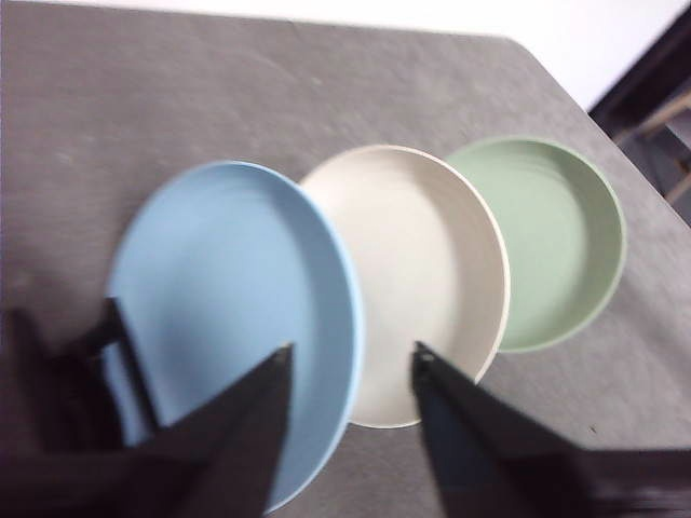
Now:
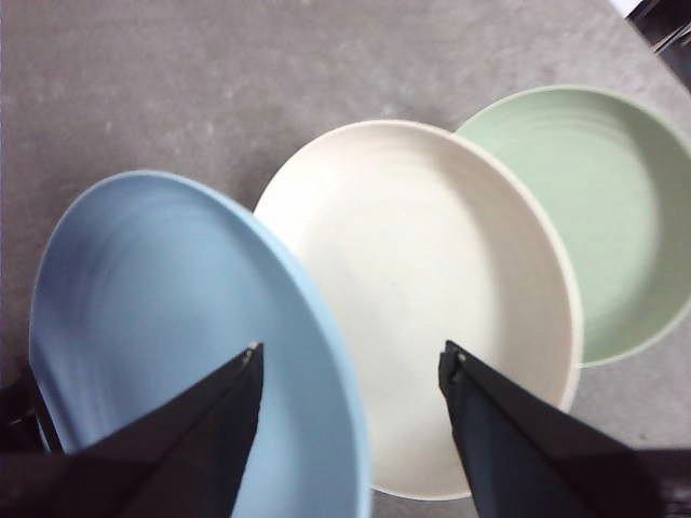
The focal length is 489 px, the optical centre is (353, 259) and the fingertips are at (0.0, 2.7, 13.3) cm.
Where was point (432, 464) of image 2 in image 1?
[397, 404]
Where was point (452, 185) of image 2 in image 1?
[432, 194]
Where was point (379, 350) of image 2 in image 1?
[368, 325]
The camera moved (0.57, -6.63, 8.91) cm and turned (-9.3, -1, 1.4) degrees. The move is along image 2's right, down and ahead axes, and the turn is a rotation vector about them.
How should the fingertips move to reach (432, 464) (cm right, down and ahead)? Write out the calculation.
Same point in image 1: (397, 404)
Lens distortion: small
Without the rotation = (397, 404) rotated by (9.3, 1, -1.4) degrees = (406, 320)
Shift in y = 320 - 464 = -144 px
Pixels from centre = 320 - 259 = 61 px
Depth = (focal length · move down - pixels from centre · move ahead) / shift = (489 · (-6.63) - 61 · 8.91) / (-144) = (-3242.07 - 543.51) / (-144) = -3785.58 / (-144) = 26.3 cm
Right of the camera = (x - centre x) · depth / focal length = (432 - 353) · 26.3 / 489 = 4.2 cm
Down from the camera = (y - centre y) · depth / focal length = (464 - 259) · 26.3 / 489 = 11.0 cm
Offset = (right, down, depth) - fingertips = (4.2, 11.0, 26.3) - (0.0, 2.7, 13.3) = (4.2, 8.3, 13.0) cm
Between the fingers? no
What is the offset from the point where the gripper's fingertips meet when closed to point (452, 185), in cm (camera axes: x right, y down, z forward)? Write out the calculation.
Same point in image 1: (432, 194)
Lens distortion: small
Without the rotation = (432, 194) rotated by (9.3, 1, -1.4) degrees = (441, 108)
Shift in y = 108 - 185 = -77 px
Pixels from centre = 108 - 259 = -151 px
Depth = (focal length · move down - pixels from centre · move ahead) / shift = (489 · (-6.63) - (-151) · 8.91) / (-77) = (-3242.07 - (-1345.41)) / (-77) = -1896.66 / (-77) = 24.6 cm
Right of the camera = (x - centre x) · depth / focal length = (452 - 353) · 24.6 / 489 = 5.0 cm
Down from the camera = (y - centre y) · depth / focal length = (185 - 259) · 24.6 / 489 = -3.7 cm
Offset = (right, down, depth) - fingertips = (5.0, -3.7, 24.6) - (0.0, 2.7, 13.3) = (5.0, -6.4, 11.3) cm
Between the fingers? no
